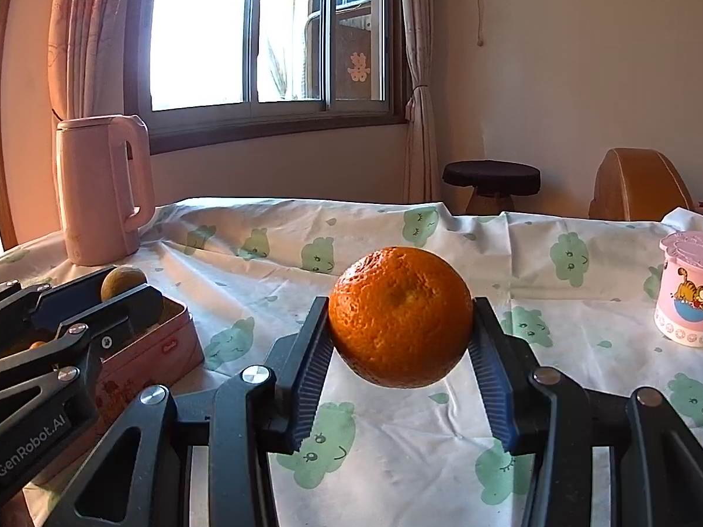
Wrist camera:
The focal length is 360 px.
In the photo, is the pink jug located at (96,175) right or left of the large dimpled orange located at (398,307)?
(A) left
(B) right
A

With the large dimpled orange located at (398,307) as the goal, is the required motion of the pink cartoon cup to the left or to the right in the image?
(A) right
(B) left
B

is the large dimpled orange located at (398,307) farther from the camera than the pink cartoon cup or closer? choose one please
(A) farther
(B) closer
B

